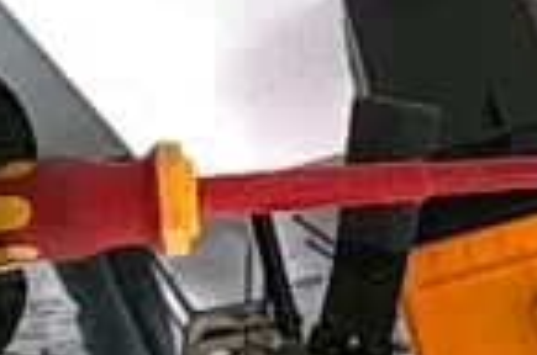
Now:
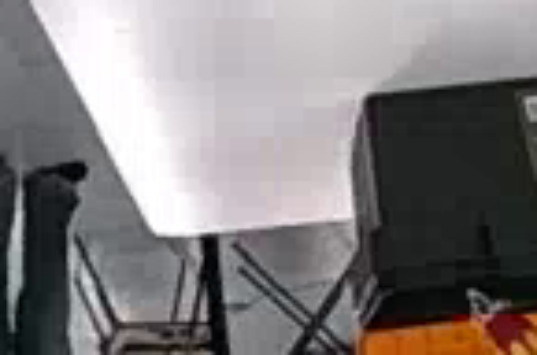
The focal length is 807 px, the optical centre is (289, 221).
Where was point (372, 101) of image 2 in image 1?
out of view
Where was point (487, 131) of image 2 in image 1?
out of view
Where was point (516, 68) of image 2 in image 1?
out of view
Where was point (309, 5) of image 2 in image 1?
out of view
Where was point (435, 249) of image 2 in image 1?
[438, 136]
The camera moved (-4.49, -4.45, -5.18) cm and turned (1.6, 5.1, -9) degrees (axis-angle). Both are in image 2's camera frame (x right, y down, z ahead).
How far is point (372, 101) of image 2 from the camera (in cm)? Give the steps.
In image 1: out of view, so can't triangulate
Depth by eye ~ 57.4 cm
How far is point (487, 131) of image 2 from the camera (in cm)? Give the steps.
In image 1: out of view, so can't triangulate
Depth by eye ~ 56.3 cm
